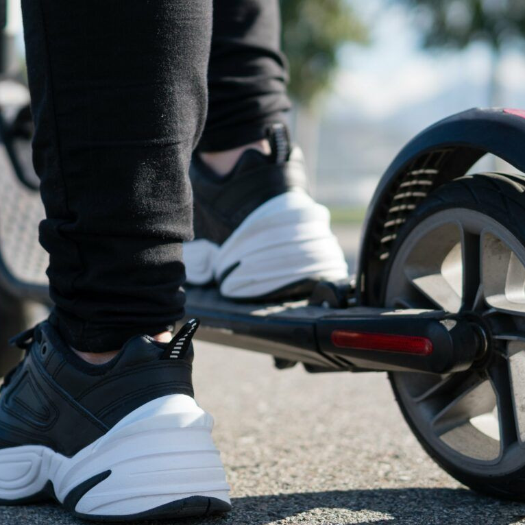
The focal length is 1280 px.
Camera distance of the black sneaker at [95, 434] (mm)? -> ~800mm
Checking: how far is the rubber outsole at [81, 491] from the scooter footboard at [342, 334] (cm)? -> ~21cm
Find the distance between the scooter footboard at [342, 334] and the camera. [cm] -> ~87cm
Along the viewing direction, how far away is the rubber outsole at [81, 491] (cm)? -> ~80cm
